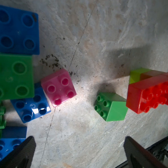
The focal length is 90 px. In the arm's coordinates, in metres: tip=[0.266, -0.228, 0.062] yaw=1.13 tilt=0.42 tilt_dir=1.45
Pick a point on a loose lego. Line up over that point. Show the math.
Loose lego: at (6, 76)
Going straight down, the gripper lands at: (65, 108)
Gap right in the image ≈ -0.051 m
Gap up in the image ≈ 0.063 m
Image right, in the arm's axes = (cos(yaw), sin(yaw)) = (cos(1.13), sin(1.13)) = (0.427, 0.904)
Image up, in the arm's axes = (-sin(yaw), cos(yaw)) = (-0.904, 0.427)
Move = gap right × image right + gap up × image up = -0.051 × (0.427, 0.904) + 0.063 × (-0.904, 0.427) = (-0.079, -0.019) m
Target = tip + move = (0.266, -0.228) + (-0.079, -0.019) = (0.187, -0.247) m
Length of the move = √((-0.079)² + (-0.019)²) = 0.081 m
Lined up to begin with (within 0.02 m)? 0.081 ≥ 0.02, so no
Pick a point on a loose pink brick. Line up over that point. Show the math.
Loose pink brick: at (58, 87)
Going straight down, the gripper lands at: (65, 108)
Gap right in the image ≈ -0.012 m
Gap up in the image ≈ 0.041 m
Image right, in the arm's axes = (cos(yaw), sin(yaw)) = (cos(1.13), sin(1.13)) = (0.427, 0.904)
Image up, in the arm's axes = (-sin(yaw), cos(yaw)) = (-0.904, 0.427)
Move = gap right × image right + gap up × image up = -0.012 × (0.427, 0.904) + 0.041 × (-0.904, 0.427) = (-0.042, 0.007) m
Target = tip + move = (0.266, -0.228) + (-0.042, 0.007) = (0.224, -0.221) m
Length of the move = √((-0.042)² + 0.007²) = 0.043 m
Lined up to begin with (within 0.02 m)? 0.043 ≥ 0.02, so no
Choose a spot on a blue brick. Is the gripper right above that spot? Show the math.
Blue brick: at (30, 106)
Going straight down, the gripper lands at: (65, 108)
Gap right in the image ≈ -0.042 m
Gap up in the image ≈ 0.026 m
Image right, in the arm's axes = (cos(yaw), sin(yaw)) = (cos(1.13), sin(1.13)) = (0.427, 0.904)
Image up, in the arm's axes = (-sin(yaw), cos(yaw)) = (-0.904, 0.427)
Move = gap right × image right + gap up × image up = -0.042 × (0.427, 0.904) + 0.026 × (-0.904, 0.427) = (-0.041, -0.027) m
Target = tip + move = (0.266, -0.228) + (-0.041, -0.027) = (0.225, -0.255) m
Length of the move = √((-0.041)² + (-0.027)²) = 0.049 m
Lined up (within 0.02 m)? 0.049 ≥ 0.02, so no
